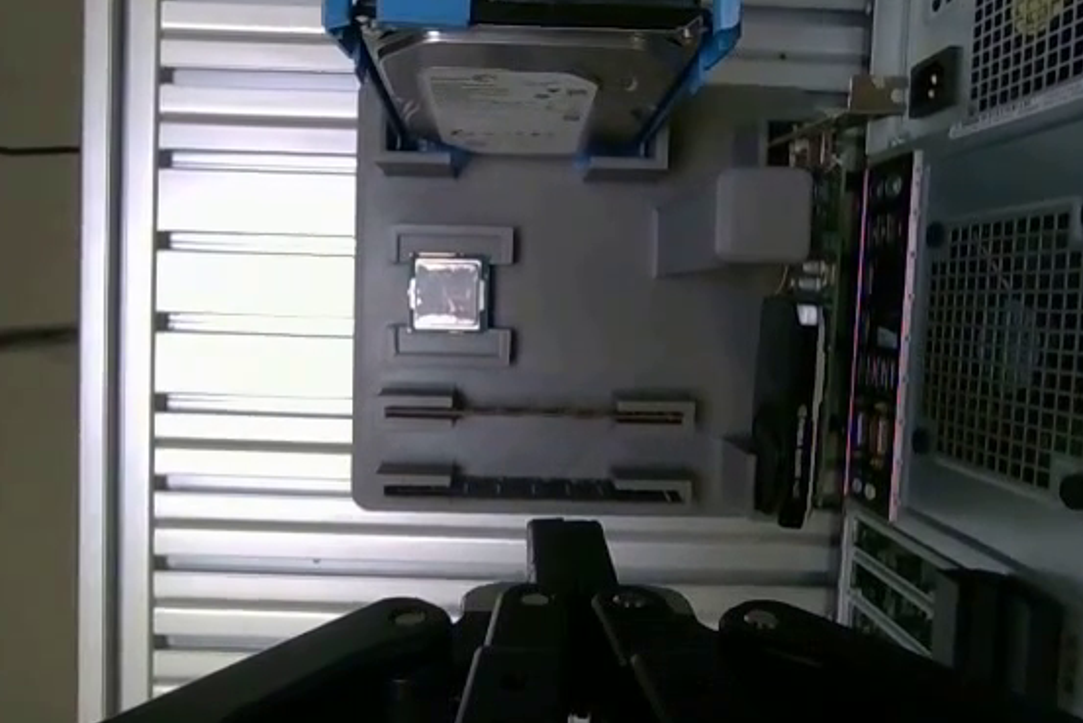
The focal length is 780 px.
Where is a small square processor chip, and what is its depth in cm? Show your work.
Pixel: (447, 292)
Edges: (408, 292), (486, 292)
Size in pixels = 486 − 408 = 78 px
Real size ≈ 3.6 cm
Depth = focal length × real size ÷ size in pixels = 780 × 3.6 ÷ 78 = 36.0 cm
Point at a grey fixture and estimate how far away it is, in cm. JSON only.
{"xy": [570, 257], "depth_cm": 36.6}
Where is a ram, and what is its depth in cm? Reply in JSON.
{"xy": [535, 408], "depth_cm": 36.8}
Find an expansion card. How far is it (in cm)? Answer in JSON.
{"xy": [803, 412], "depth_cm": 29.9}
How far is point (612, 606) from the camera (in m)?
0.114
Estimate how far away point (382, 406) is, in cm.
34.9
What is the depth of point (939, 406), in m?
0.298
